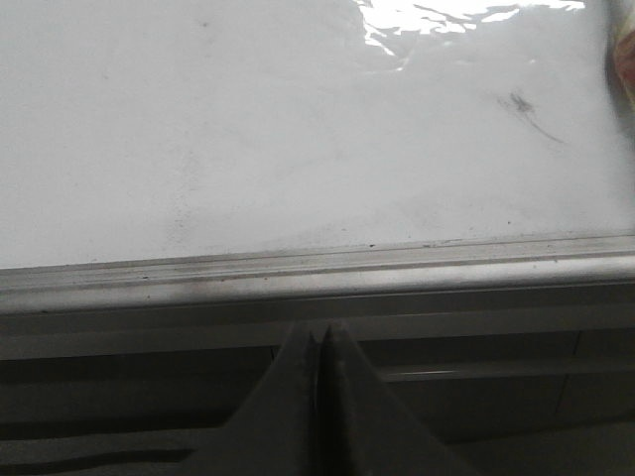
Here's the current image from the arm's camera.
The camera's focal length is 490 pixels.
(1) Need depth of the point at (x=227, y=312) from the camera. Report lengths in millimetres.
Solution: The point at (x=227, y=312) sits about 202 mm away.
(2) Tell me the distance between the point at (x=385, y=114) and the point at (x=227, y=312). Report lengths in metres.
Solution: Approximately 0.107 m.
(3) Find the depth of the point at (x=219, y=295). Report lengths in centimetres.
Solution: Approximately 20.1 cm.
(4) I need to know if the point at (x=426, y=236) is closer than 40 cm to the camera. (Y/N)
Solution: Y
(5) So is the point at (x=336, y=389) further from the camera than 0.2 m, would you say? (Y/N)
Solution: N
